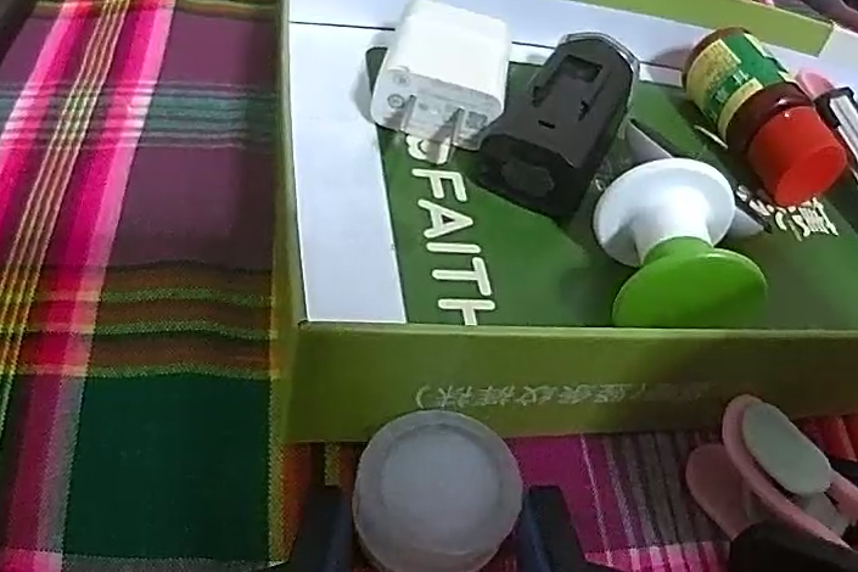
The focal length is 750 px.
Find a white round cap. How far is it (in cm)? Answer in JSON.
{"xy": [436, 515], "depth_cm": 11.7}
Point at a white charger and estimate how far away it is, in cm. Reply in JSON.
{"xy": [439, 77], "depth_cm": 17.8}
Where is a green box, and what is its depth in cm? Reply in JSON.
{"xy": [673, 383], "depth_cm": 13.5}
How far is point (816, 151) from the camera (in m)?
0.191
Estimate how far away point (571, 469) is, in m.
0.144
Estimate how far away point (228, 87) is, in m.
0.194
